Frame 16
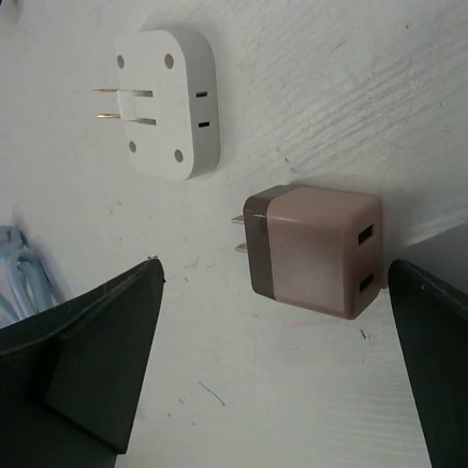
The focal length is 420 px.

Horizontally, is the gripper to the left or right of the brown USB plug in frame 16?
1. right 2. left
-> 2. left
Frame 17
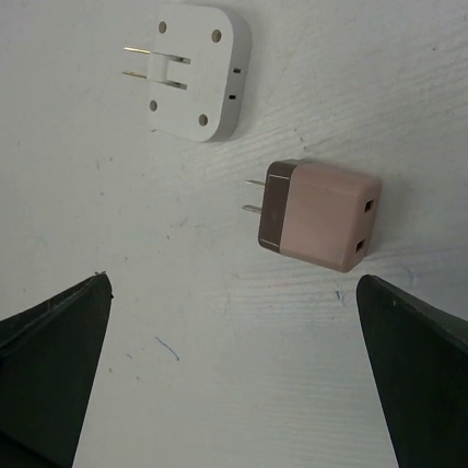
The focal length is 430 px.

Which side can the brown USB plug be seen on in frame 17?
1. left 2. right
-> 2. right
